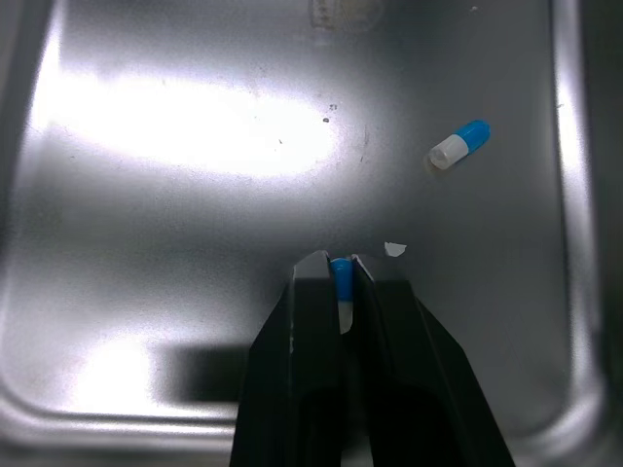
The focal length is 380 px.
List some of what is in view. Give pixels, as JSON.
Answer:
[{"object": "blue-white capsule", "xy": [341, 275]}]

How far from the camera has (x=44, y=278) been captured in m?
0.096

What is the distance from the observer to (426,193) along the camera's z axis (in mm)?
111

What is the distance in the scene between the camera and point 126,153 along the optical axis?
0.103 metres

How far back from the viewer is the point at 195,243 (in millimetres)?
102

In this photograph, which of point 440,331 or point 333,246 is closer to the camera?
point 440,331

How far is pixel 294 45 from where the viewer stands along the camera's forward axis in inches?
4.46

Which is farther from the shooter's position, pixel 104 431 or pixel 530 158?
pixel 530 158

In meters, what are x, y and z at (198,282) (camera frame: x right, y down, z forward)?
(-0.030, 0.012, 0.100)

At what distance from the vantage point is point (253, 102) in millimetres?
109

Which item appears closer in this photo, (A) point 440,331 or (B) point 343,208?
(A) point 440,331

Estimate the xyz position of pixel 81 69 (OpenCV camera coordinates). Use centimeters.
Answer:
(-6.4, -4.7, 10.5)

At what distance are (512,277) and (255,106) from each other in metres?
0.091

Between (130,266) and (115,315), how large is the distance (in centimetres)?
1.3

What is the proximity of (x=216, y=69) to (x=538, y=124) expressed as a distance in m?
0.102

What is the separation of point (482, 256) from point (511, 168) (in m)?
0.029

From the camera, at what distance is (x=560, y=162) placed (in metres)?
0.117

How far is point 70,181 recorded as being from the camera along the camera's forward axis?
10.0cm
